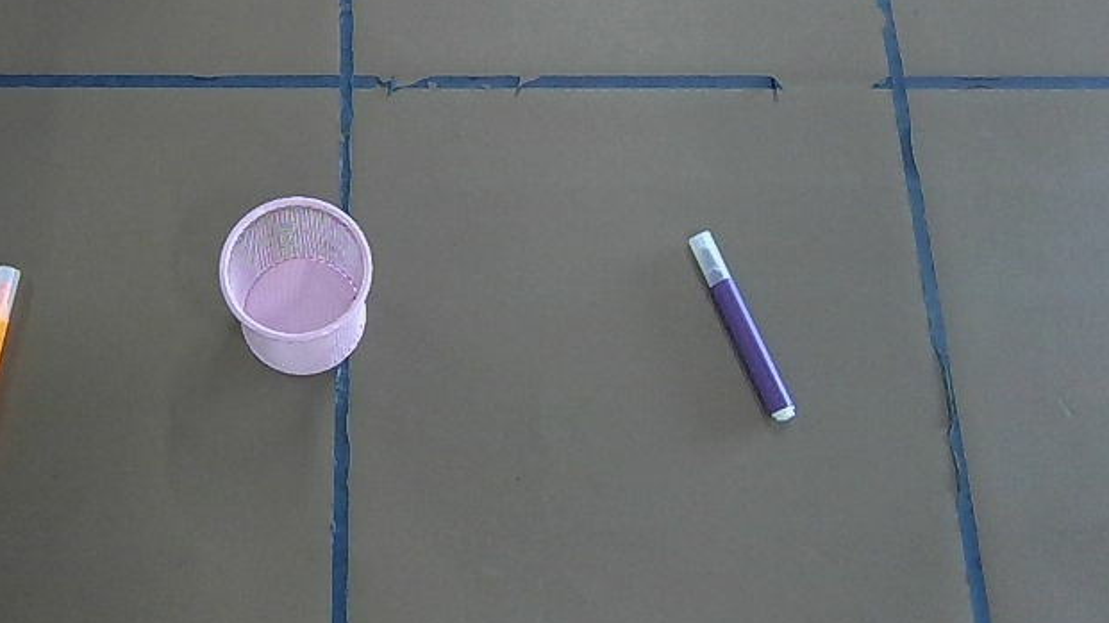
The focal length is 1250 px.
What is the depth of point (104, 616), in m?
0.766
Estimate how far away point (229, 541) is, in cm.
78.4
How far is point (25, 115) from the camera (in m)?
0.887
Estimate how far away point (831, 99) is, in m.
0.897
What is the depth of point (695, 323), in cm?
83.4
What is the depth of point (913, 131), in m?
0.889
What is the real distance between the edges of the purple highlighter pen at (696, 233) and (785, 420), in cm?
13.6
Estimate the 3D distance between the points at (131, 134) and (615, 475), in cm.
40.6
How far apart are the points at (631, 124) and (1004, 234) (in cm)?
26.5
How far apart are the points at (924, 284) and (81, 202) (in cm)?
58.0
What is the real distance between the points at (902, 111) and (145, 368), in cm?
56.3
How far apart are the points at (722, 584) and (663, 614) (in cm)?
4.3
